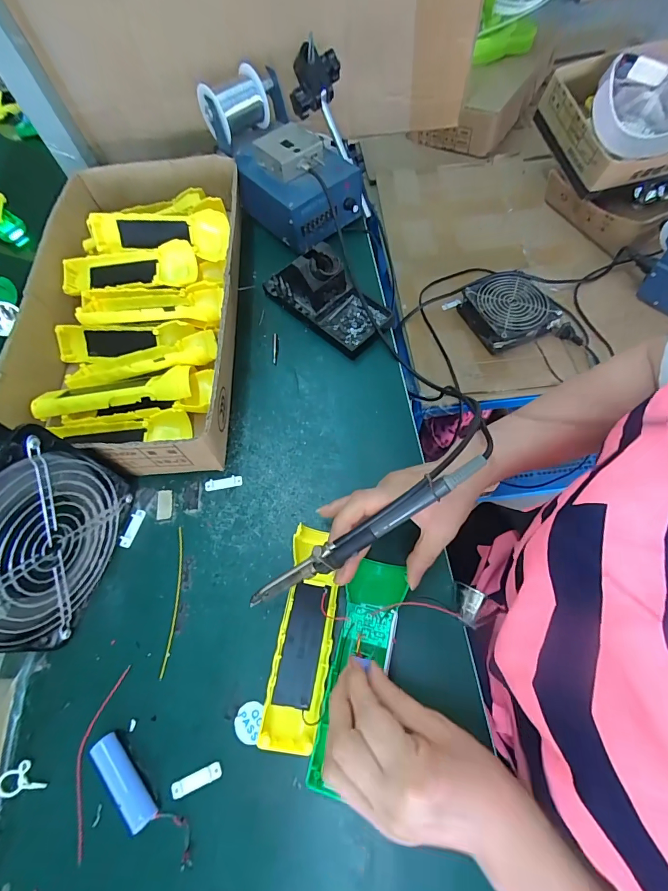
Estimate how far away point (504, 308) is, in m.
0.64
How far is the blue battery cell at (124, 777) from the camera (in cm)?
29.2
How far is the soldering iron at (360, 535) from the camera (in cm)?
29.1
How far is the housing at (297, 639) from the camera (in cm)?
32.3
